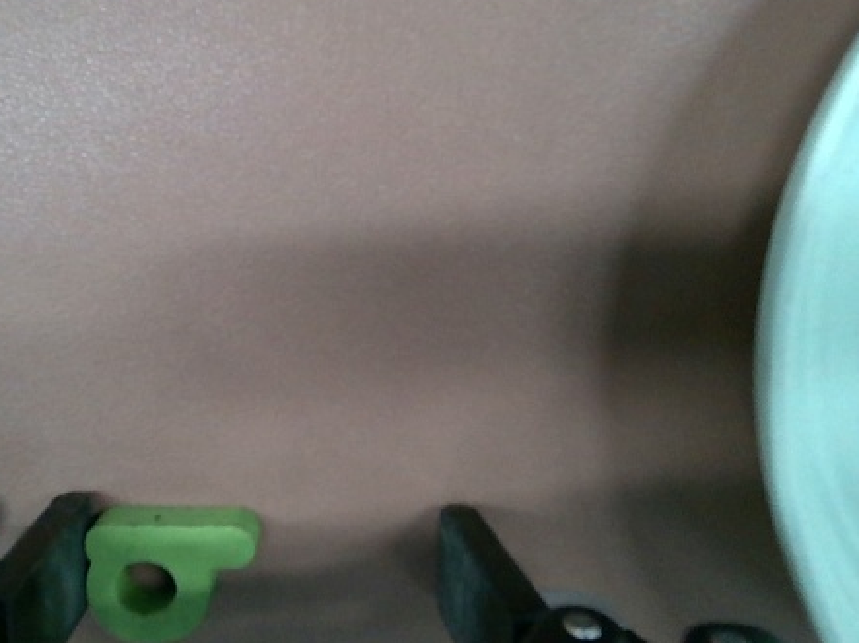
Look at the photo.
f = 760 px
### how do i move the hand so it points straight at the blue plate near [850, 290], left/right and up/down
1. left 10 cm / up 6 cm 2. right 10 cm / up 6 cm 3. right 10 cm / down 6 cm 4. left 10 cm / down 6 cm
2

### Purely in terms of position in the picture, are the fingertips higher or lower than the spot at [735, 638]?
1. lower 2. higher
2

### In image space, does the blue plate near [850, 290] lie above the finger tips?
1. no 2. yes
2

